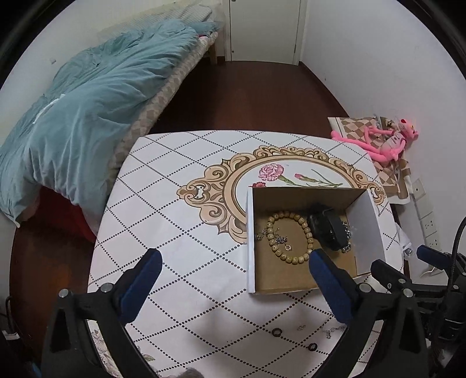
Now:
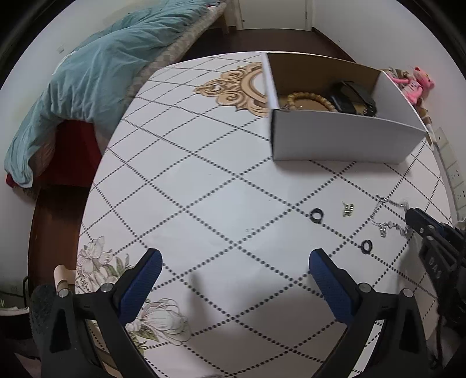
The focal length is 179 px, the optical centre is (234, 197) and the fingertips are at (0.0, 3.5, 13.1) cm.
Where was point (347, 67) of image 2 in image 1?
[325, 192]
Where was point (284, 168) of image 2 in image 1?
[258, 299]
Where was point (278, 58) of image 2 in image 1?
[261, 192]
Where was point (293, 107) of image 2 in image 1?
[270, 234]
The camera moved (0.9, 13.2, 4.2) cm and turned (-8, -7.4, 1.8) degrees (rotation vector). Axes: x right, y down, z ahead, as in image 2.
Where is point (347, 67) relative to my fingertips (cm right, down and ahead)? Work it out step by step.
In image 1: (325, 192)
Lens distortion: too large to triangulate
Estimated depth ≈ 15.3 cm
Right of the camera ≈ 15.0 cm
Down from the camera ≈ -17.4 cm
Offset = (right, down, depth) - fingertips = (15.0, -17.4, 15.3) - (0.0, 3.5, 13.1) = (15.0, -20.9, 2.2) cm
Between the fingers? no
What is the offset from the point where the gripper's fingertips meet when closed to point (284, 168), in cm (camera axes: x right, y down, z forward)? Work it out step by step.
In image 1: (258, 299)
Lens distortion: too large to triangulate
Estimated depth ≈ 17.8 cm
Right of the camera ≈ 5.2 cm
Down from the camera ≈ -3.0 cm
Offset = (right, down, depth) - fingertips = (5.2, -3.0, 17.8) - (0.0, 3.5, 13.1) = (5.2, -6.5, 4.7) cm
Between the fingers? no
